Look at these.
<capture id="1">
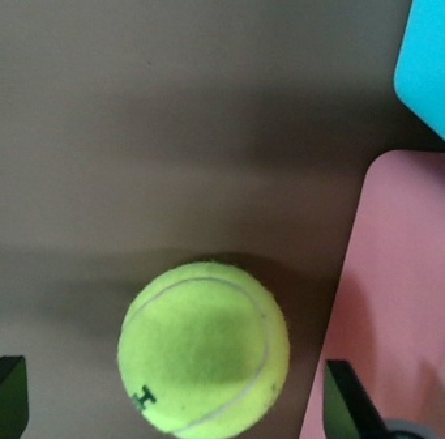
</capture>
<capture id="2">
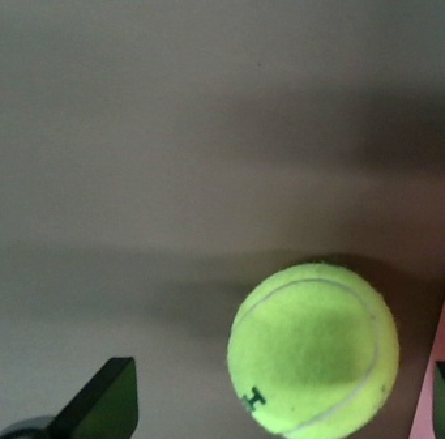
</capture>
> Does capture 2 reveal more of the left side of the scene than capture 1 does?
yes
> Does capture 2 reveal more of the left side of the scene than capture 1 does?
yes
